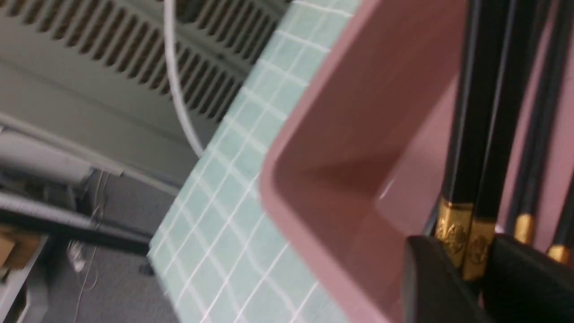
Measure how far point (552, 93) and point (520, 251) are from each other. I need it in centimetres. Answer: Somewhere around 13.2 cm.
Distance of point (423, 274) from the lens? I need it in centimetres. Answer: Close to 9.2 cm.
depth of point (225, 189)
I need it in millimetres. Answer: About 398 mm.
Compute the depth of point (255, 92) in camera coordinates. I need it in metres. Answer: Its depth is about 0.409 m.
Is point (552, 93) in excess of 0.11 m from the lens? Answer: Yes.
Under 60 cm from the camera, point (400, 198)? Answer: Yes.
